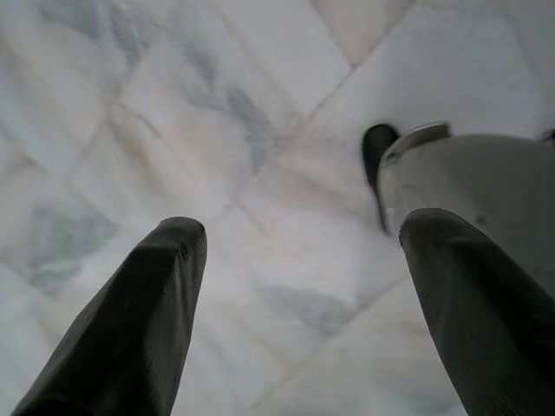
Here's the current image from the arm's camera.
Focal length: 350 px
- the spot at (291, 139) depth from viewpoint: 0.587 m
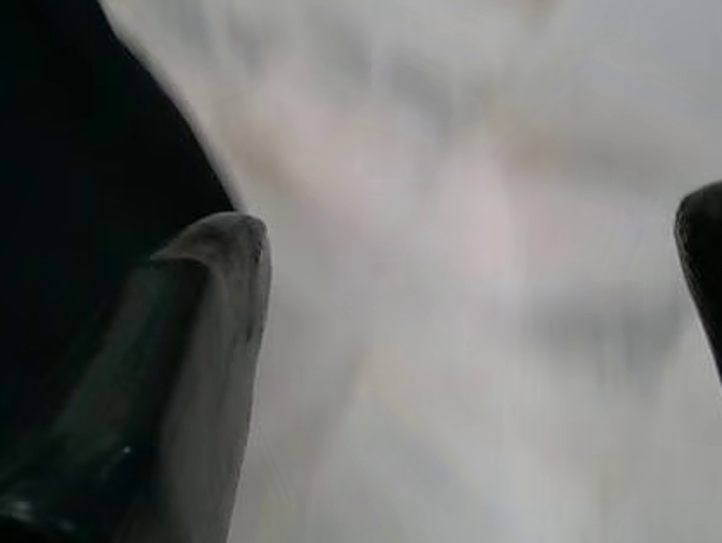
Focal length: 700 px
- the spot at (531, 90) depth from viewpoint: 0.867 m
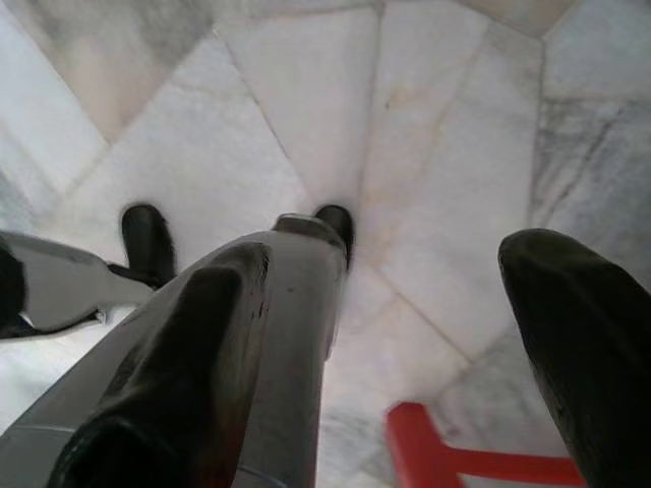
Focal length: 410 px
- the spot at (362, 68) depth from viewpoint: 0.560 m
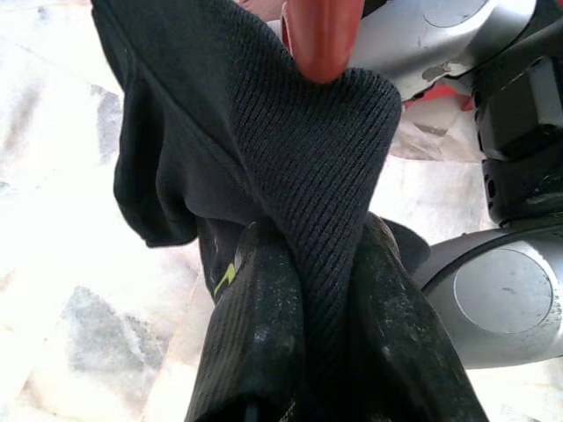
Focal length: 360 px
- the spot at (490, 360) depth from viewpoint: 0.230 m
